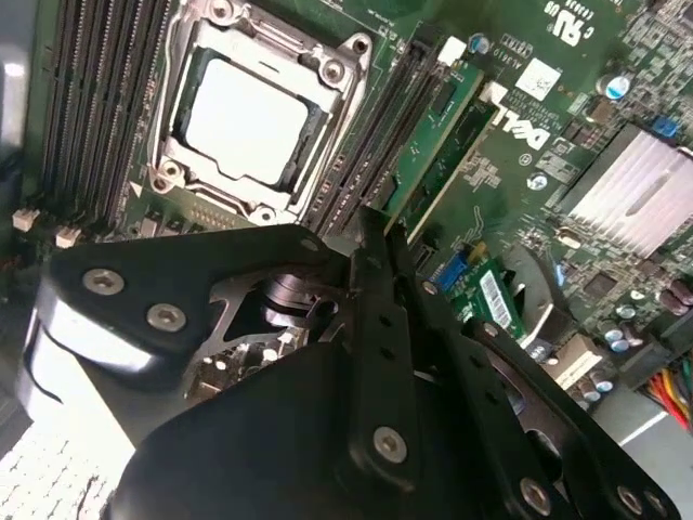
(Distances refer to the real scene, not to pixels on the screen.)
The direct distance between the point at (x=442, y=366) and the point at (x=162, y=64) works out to 158 millimeters.
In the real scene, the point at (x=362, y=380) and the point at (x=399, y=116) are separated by 127 millimeters, point to point.
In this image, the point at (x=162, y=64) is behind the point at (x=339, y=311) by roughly 60 millimeters.
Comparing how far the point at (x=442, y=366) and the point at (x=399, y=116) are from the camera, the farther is the point at (x=399, y=116).
